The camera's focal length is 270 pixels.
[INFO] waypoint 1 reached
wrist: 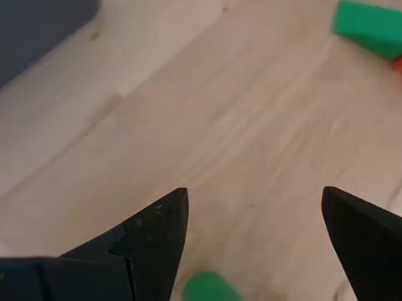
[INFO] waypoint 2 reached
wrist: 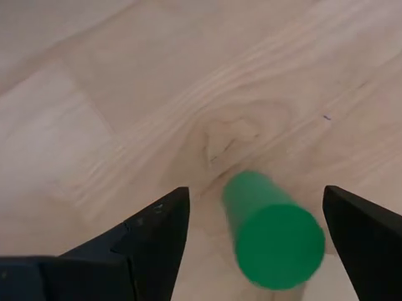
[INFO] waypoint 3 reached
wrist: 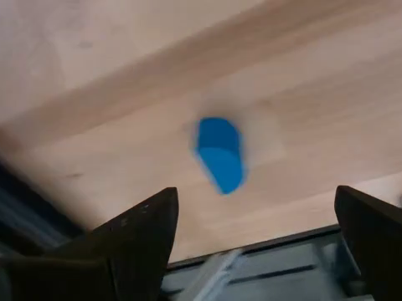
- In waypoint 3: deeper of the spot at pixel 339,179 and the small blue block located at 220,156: The spot at pixel 339,179
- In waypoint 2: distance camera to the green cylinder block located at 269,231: 88 mm
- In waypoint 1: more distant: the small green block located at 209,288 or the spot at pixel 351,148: The spot at pixel 351,148
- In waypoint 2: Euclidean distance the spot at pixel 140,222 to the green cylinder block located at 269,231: 42 mm
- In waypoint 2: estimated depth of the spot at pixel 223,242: 149 mm
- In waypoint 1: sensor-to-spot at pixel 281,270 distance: 170 mm
